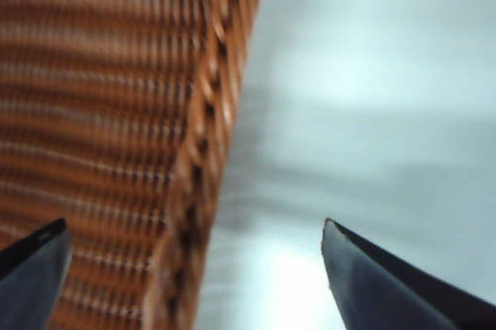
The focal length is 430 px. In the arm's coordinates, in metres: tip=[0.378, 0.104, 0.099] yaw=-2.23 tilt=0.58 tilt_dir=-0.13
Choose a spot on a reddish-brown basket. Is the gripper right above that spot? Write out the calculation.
Reddish-brown basket: pixel (64, 54)
Where the gripper would land: (244, 221)
Offset right in the image: about -0.093 m
Offset up in the image: about 0.085 m
Image right, in the arm's axes = (cos(yaw), sin(yaw)) = (cos(-2.23), sin(-2.23)) = (-0.612, -0.790)
Image up, in the arm's axes = (-sin(yaw), cos(yaw)) = (0.790, -0.612)
Move = offset right * image right + offset up * image up = -0.093 * (-0.612, -0.790) + 0.085 * (0.790, -0.612) = (0.124, 0.021) m
Target = tip + move = (0.378, 0.104) + (0.124, 0.021) = (0.502, 0.125) m
Length of the move = sqrt(0.124^2 + 0.021^2) = 0.126 m
Lined up (within 0.02 m)? 0.126 >= 0.02, so no
